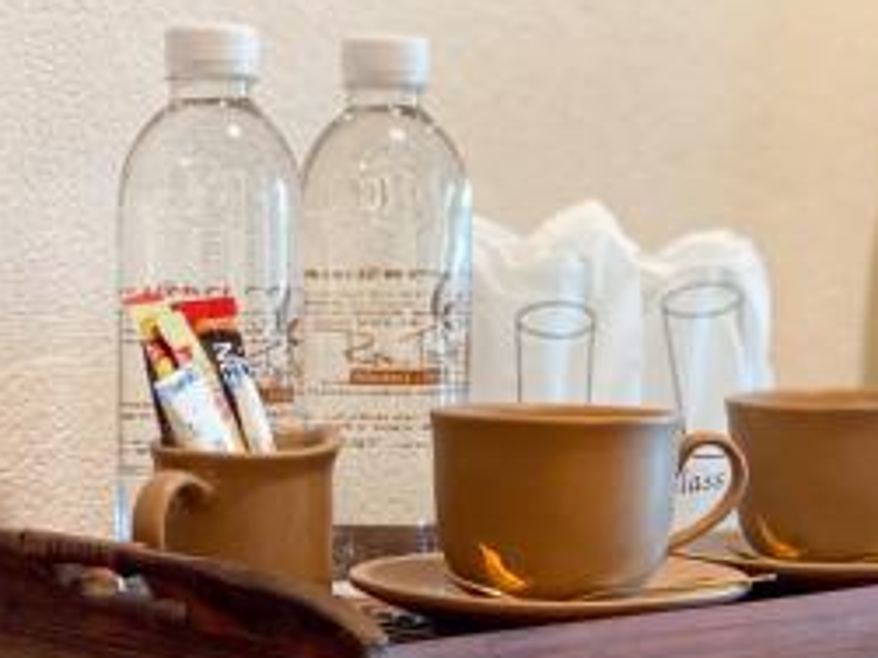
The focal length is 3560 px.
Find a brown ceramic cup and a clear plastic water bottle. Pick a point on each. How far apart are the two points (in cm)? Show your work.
Brown ceramic cup: pixel (564, 495), depth: about 124.6 cm
Clear plastic water bottle: pixel (383, 292), depth: about 143.3 cm
Offset across the image: about 10.7 cm
Depth offset = 143.3 - 124.6 = 18.7 cm
Total distance = sqrt(offset across the image^2 + depth offset^2) = sqrt(10.7^2 + 18.7^2) = 21.5 cm
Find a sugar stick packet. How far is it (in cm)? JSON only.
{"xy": [232, 365], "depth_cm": 133.1}
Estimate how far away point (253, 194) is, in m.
1.438
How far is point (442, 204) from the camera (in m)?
1.483
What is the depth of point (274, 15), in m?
1.520
